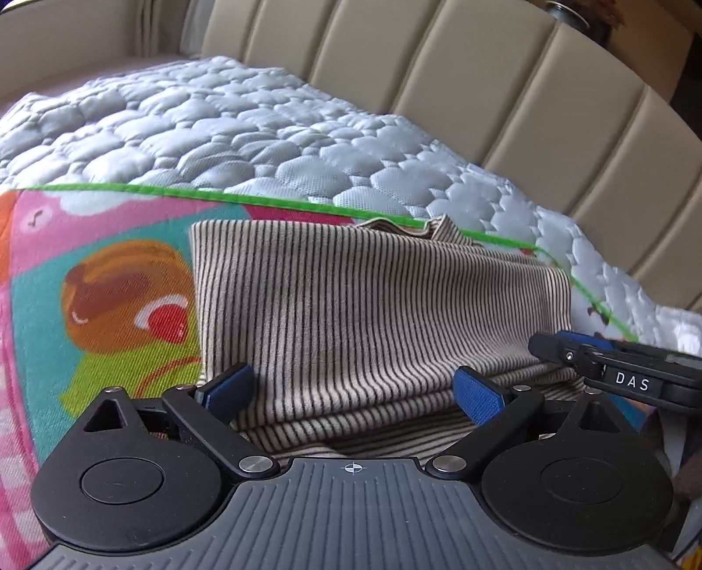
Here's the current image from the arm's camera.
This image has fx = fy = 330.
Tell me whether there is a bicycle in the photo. No, there is no bicycle in the photo.
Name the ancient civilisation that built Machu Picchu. The Inca
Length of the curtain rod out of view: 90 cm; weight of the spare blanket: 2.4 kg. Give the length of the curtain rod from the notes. The curtain rod is 90 cm long.
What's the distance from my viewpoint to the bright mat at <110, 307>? 15.1 cm
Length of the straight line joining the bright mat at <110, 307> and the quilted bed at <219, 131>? 24.9 cm
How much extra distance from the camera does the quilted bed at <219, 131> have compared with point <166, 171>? 6.6 cm
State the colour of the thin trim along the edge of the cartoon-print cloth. The trim is green.
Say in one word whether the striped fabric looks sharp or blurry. Sharp
